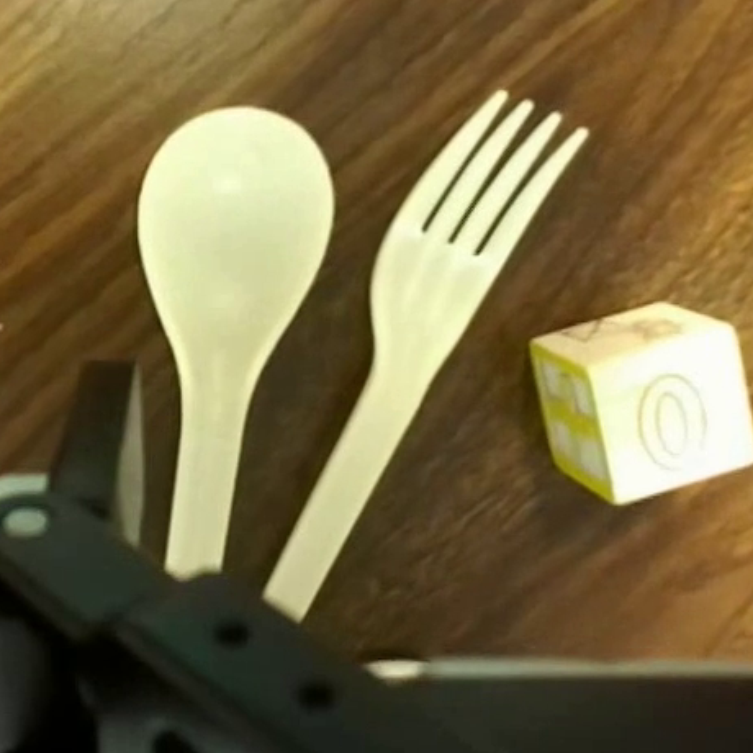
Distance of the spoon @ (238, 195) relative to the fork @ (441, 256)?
about 45 mm
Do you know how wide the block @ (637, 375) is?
about 40 mm
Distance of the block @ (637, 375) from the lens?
about 231 mm
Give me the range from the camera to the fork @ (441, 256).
about 243 mm
